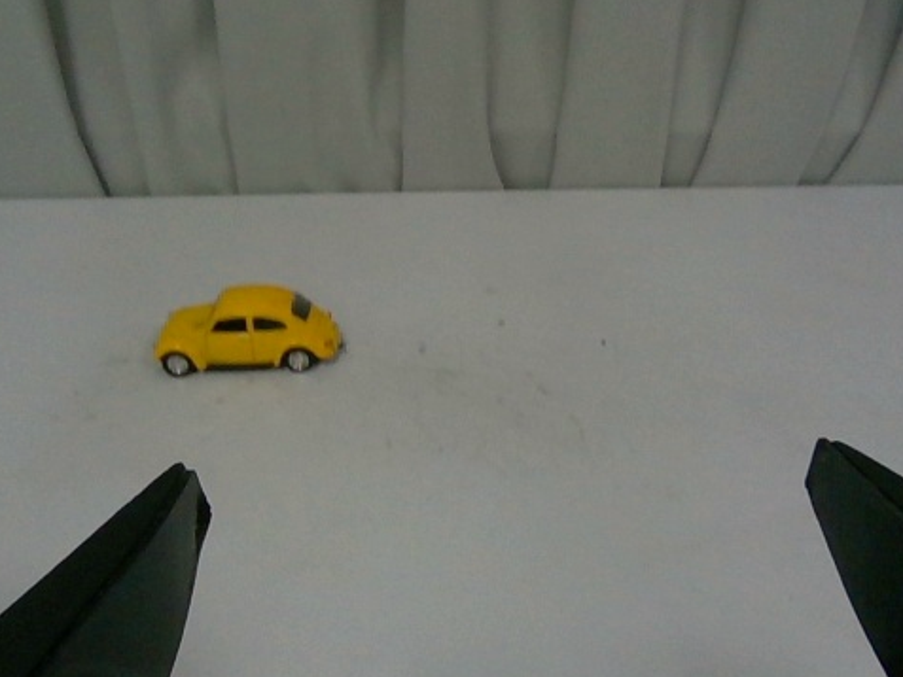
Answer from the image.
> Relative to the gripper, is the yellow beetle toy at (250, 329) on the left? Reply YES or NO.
YES
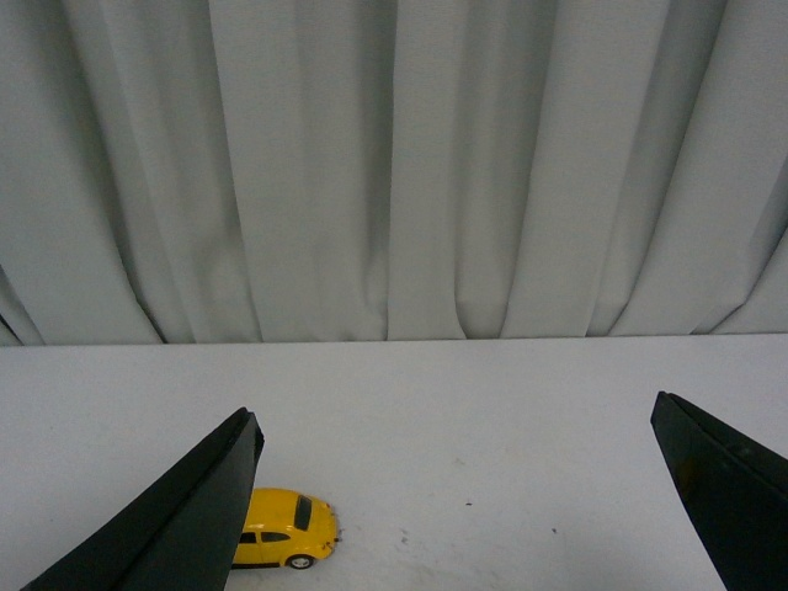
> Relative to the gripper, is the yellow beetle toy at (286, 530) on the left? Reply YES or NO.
YES
